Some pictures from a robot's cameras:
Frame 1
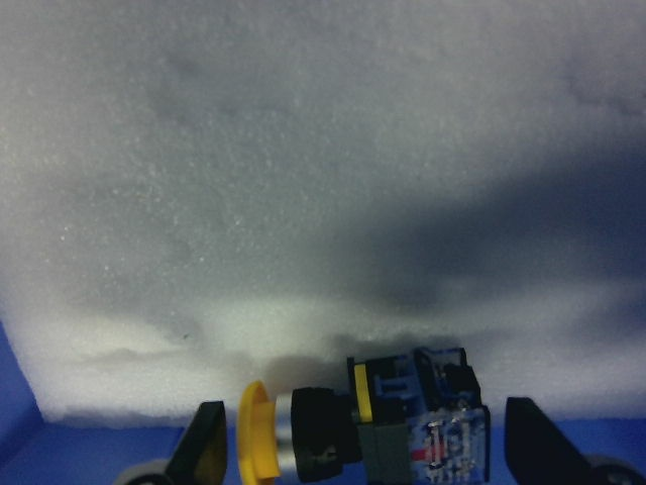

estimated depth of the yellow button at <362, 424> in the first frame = 14.2 centimetres
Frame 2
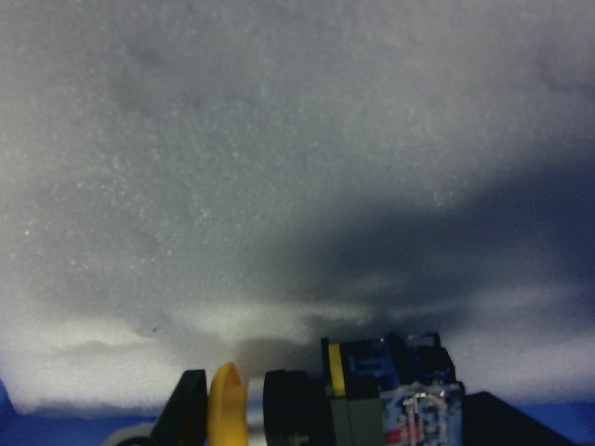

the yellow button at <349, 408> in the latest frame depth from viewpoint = 12.8 centimetres
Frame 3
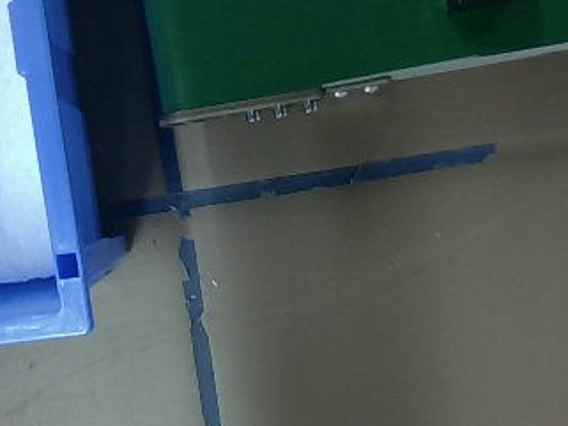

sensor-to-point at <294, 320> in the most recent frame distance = 48.2 centimetres
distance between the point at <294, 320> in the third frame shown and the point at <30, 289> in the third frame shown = 15.5 centimetres
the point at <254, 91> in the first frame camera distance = 12.8 centimetres
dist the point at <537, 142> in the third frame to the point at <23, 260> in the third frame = 29.7 centimetres
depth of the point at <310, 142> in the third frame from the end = 13.3 centimetres
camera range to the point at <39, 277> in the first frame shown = 15.8 centimetres
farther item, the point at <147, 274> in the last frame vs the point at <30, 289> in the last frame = the point at <147, 274> in the last frame
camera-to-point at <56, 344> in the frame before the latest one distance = 15.7 centimetres
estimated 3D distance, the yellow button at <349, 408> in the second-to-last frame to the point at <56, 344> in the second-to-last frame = 10.8 centimetres
